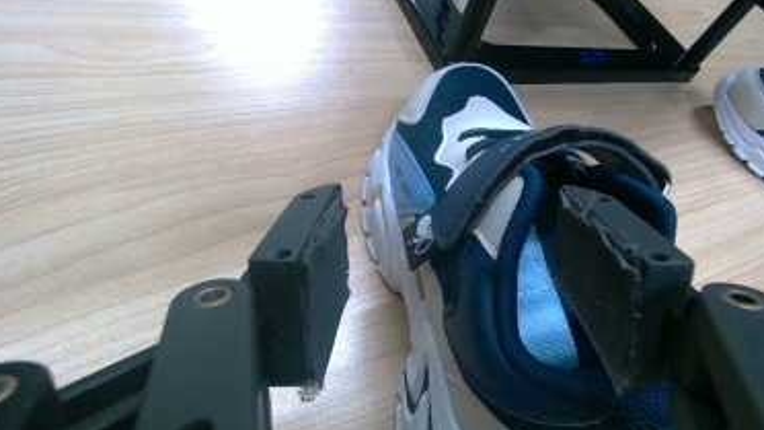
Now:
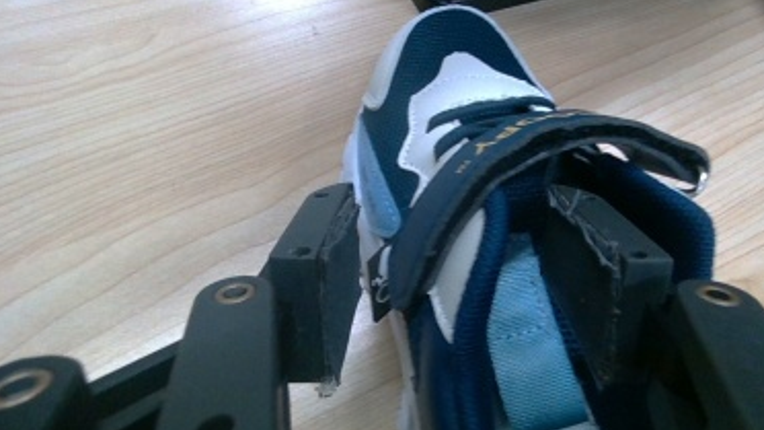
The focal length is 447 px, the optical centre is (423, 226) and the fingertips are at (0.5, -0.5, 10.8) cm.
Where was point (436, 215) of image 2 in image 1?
[485, 175]
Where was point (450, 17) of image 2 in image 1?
[474, 71]
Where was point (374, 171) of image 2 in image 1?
[412, 165]
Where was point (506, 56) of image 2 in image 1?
[514, 106]
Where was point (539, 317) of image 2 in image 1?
[542, 284]
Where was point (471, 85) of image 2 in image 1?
[489, 120]
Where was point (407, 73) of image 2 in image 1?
[440, 102]
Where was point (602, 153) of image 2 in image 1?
[595, 164]
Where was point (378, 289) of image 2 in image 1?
[416, 245]
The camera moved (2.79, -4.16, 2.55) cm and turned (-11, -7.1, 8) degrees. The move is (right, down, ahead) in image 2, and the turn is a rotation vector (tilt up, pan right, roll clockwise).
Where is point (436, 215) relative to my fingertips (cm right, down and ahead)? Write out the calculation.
Same point in image 1: (485, 175)
Lens distortion: small
With the camera's turn undone = (485, 175) rotated by (11, 7.1, -8) degrees = (532, 70)
Shift in y = 70 - 215 = -145 px
Pixels from centre = 70 - 226 = -156 px
Depth = (focal length · move down - pixels from centre · move ahead) / shift = (447 · (-4.16) - (-156) · 2.55) / (-145) = (-1859.52 - (-397.8)) / (-145) = -1461.72 / (-145) = 10.1 cm
Right of the camera = (x - centre x) · depth / focal length = (436 - 423) · 10.1 / 447 = 0.3 cm
Down from the camera = (y - centre y) · depth / focal length = (215 - 226) · 10.1 / 447 = -0.2 cm
Offset = (right, down, depth) - fingertips = (0.3, -0.2, 10.1) - (0.5, -0.5, 10.8) = (-0.2, 0.3, -0.7) cm
Would closing now pinch that exact spot? yes
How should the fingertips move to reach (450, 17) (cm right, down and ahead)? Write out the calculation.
Same point in image 1: (474, 71)
Lens distortion: small
With the camera's turn undone = (474, 71) rotated by (11, 7.1, -8) degrees = (507, -48)
Shift in y = -48 - 17 = -65 px
Pixels from centre = -48 - 226 = -274 px
Depth = (focal length · move down - pixels from centre · move ahead) / shift = (447 · (-4.16) - (-274) · 2.55) / (-65) = (-1859.52 - (-698.7)) / (-65) = -1160.82 / (-65) = 17.9 cm
Right of the camera = (x - centre x) · depth / focal length = (450 - 423) · 17.9 / 447 = 1.1 cm
Down from the camera = (y - centre y) · depth / focal length = (17 - 226) · 17.9 / 447 = -8.4 cm
Offset = (right, down, depth) - fingertips = (1.1, -8.4, 17.9) - (0.5, -0.5, 10.8) = (0.6, -7.9, 7.1) cm
Would closing now pinch that exact spot? no
